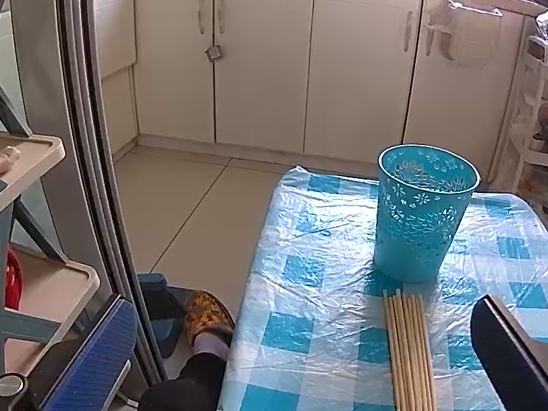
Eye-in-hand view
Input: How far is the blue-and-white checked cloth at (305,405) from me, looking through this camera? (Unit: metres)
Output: Approx. 0.398 m
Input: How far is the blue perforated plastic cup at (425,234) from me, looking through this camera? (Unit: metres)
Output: Approx. 0.537 m
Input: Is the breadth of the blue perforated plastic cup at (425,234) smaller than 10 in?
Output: Yes
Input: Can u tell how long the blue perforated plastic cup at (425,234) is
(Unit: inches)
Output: Approx. 7.9 in
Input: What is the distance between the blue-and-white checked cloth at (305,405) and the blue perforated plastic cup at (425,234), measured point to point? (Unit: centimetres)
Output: Approx. 27.1 cm
